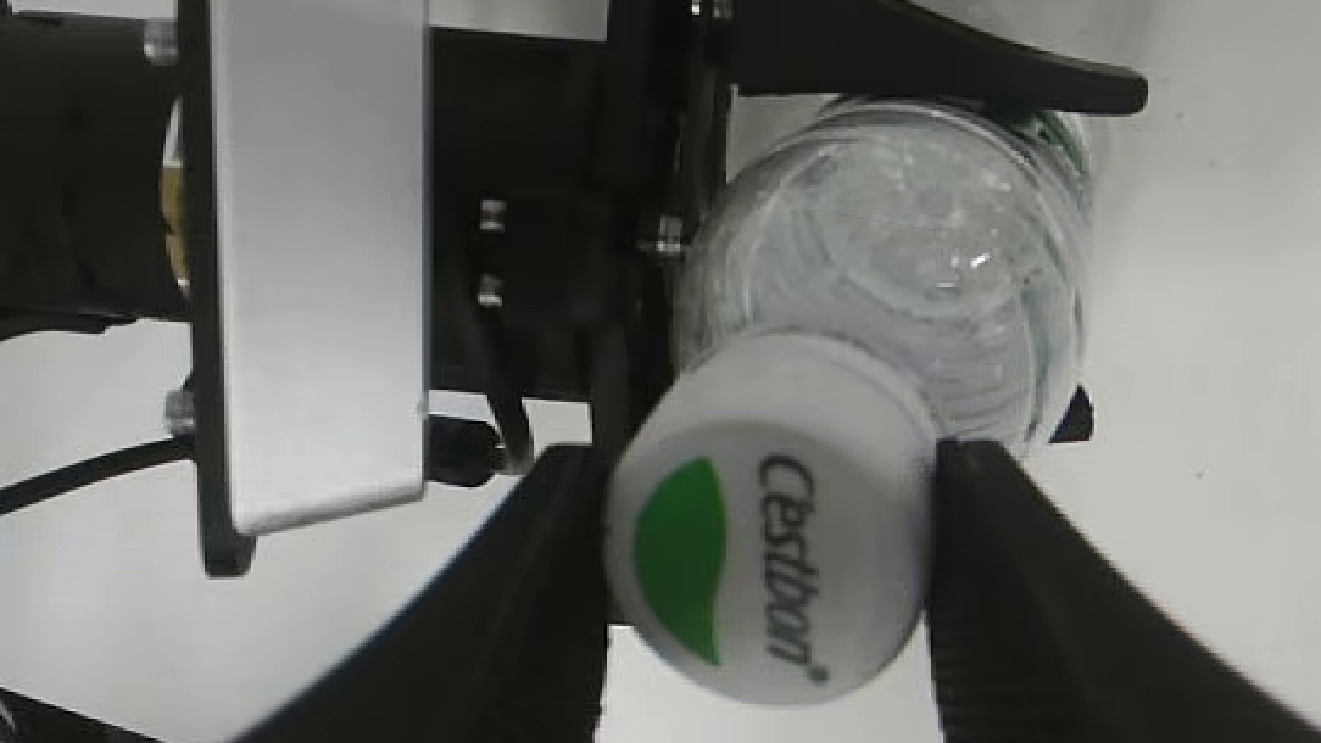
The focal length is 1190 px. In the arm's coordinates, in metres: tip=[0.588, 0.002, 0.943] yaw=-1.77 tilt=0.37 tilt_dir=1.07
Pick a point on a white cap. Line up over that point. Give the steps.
White cap: pixel (771, 490)
Going straight down, the gripper lands at: (774, 532)
Offset right in the image ≈ 0.004 m
Offset up in the image ≈ 0.013 m
Image right, in the arm's axes = (cos(yaw), sin(yaw)) = (cos(-1.77), sin(-1.77)) = (-0.198, -0.980)
Image up, in the arm's axes = (-sin(yaw), cos(yaw)) = (0.980, -0.198)
Move = offset right * image right + offset up * image up = 0.004 * (-0.198, -0.980) + 0.013 * (0.980, -0.198) = (0.012, -0.006) m
New position = tip + move = (0.588, 0.002) + (0.012, -0.006) = (0.600, -0.004) m
Length of the move = sqrt(0.012^2 + (-0.006)^2) = 0.013 m
Lined up before the move (within 0.02 m)? 0.013 < 0.02, so yes
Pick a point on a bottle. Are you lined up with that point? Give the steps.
Bottle: pixel (881, 291)
Going straight down, the gripper lands at: (774, 532)
Offset right in the image ≈ 0.002 m
Offset up in the image ≈ 0.016 m
Image right, in the arm's axes = (cos(yaw), sin(yaw)) = (cos(-1.77), sin(-1.77)) = (-0.198, -0.980)
Image up, in the arm's axes = (-sin(yaw), cos(yaw)) = (0.980, -0.198)
Move = offset right * image right + offset up * image up = 0.002 * (-0.198, -0.980) + 0.016 * (0.980, -0.198) = (0.015, -0.005) m
New position = tip + move = (0.588, 0.002) + (0.015, -0.005) = (0.603, -0.003) m
Length of the move = sqrt(0.015^2 + (-0.005)^2) = 0.016 m
Lined up (within 0.02 m)? 0.016 < 0.02, so yes
